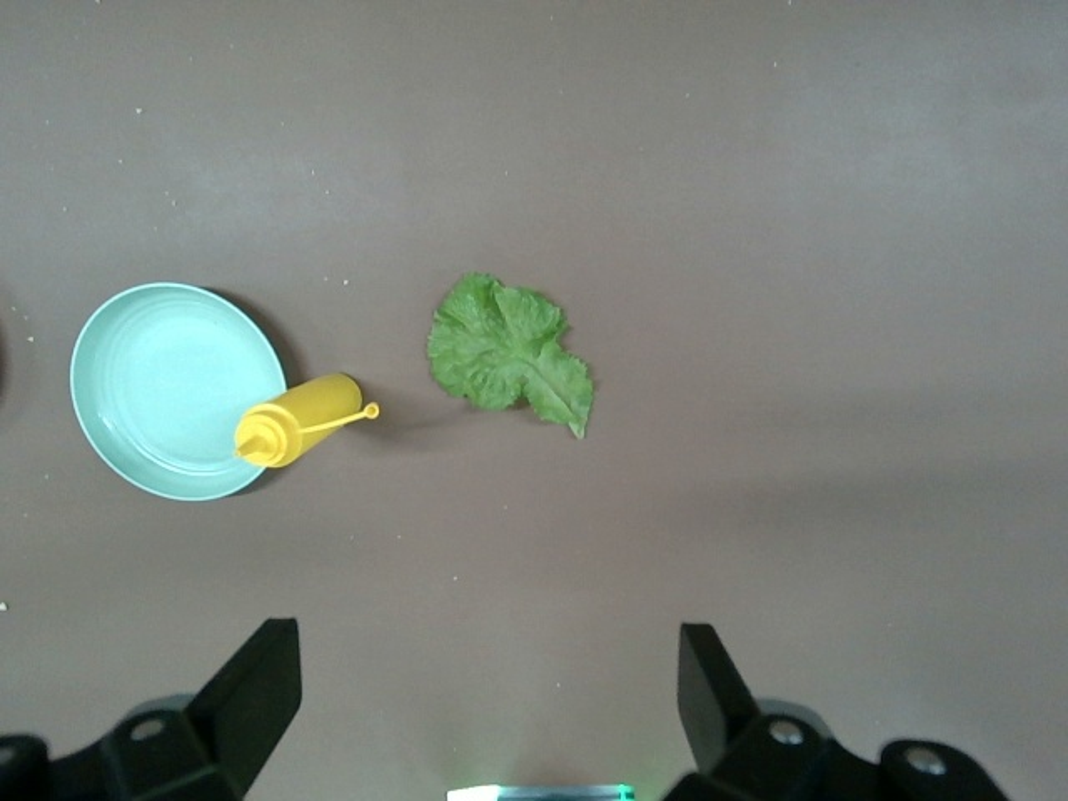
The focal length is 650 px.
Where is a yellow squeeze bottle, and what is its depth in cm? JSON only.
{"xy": [279, 429], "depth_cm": 44.1}
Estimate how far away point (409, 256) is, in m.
0.561
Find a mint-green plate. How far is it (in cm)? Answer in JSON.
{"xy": [172, 362], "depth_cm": 58.7}
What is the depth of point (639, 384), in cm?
57.4
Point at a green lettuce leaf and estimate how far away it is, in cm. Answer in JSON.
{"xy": [494, 351], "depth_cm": 56.4}
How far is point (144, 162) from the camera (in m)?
0.555
